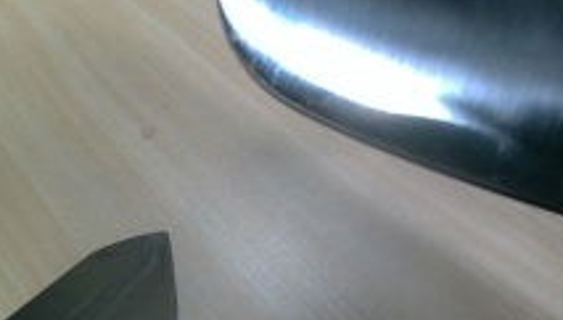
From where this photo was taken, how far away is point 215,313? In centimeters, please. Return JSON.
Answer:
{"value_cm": 16.6}
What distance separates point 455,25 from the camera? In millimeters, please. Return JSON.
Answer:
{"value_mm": 64}
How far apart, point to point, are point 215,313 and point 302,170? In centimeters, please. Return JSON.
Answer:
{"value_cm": 5.7}
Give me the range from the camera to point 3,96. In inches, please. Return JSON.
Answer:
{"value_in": 10.0}
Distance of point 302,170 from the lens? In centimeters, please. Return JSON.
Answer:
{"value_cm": 19.7}
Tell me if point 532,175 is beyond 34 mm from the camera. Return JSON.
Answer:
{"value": true}
